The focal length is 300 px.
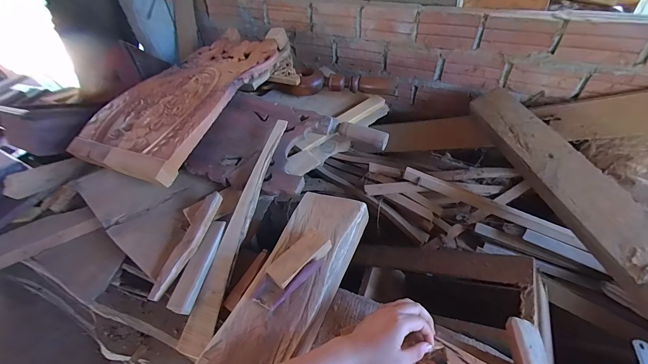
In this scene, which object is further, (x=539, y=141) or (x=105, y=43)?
(x=105, y=43)

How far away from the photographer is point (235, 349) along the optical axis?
1.477 feet

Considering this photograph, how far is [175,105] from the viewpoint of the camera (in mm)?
748

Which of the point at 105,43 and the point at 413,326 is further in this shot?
the point at 105,43

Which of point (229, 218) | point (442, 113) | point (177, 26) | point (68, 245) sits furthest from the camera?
point (177, 26)

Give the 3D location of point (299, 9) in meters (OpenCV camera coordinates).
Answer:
(-0.083, -0.599, 1.050)

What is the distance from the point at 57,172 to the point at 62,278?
0.890 ft

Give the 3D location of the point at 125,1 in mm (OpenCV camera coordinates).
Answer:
(-754, -688, 1151)

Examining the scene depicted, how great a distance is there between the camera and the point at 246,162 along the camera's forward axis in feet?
2.370

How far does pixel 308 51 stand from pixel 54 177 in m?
0.885

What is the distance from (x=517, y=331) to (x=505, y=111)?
59.2 centimetres

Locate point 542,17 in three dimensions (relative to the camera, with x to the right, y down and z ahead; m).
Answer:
(0.554, -0.418, 0.771)

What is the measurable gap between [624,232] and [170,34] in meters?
1.574

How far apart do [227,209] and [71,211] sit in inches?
16.65

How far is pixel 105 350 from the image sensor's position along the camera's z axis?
0.707 metres

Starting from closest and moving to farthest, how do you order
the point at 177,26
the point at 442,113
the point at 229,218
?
the point at 229,218 → the point at 442,113 → the point at 177,26

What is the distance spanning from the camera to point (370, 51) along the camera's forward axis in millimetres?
1028

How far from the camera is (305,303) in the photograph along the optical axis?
47.7cm

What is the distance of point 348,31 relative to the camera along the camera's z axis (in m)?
1.028

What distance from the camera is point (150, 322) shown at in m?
0.692

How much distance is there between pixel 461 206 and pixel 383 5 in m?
0.660

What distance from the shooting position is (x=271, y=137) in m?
0.704

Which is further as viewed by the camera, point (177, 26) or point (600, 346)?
point (177, 26)
